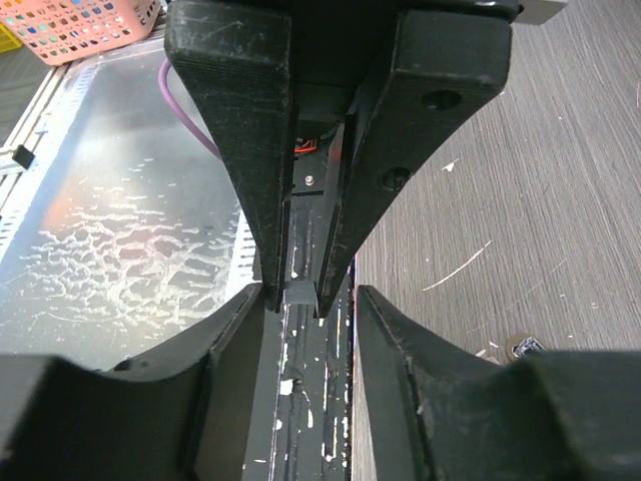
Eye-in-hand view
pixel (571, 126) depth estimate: 0.40 m.
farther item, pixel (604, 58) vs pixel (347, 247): Pixel (604, 58).
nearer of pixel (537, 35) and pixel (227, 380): Pixel (227, 380).
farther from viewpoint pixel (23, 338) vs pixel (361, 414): Pixel (23, 338).
